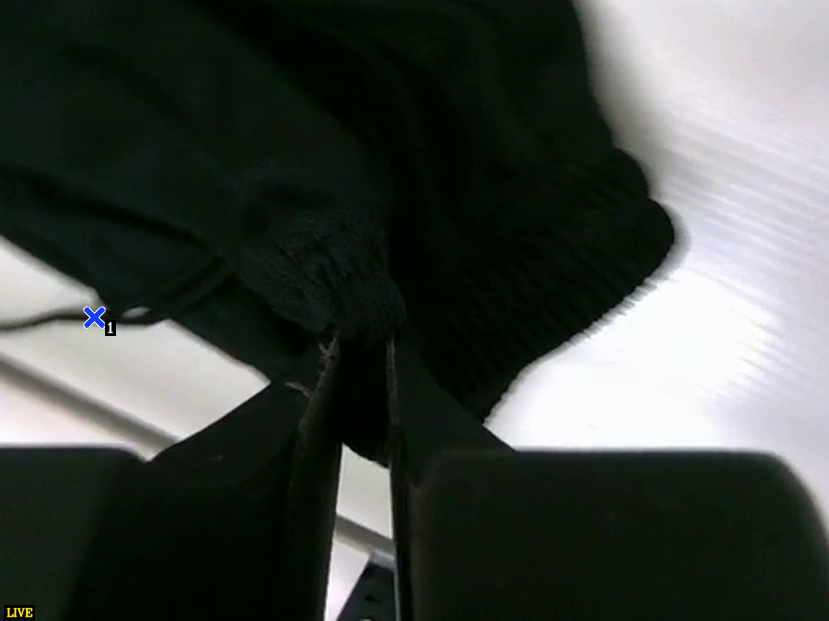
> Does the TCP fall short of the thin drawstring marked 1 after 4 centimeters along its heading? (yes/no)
yes
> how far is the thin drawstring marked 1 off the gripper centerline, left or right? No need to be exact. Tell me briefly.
It comes to 14 centimeters to the left.
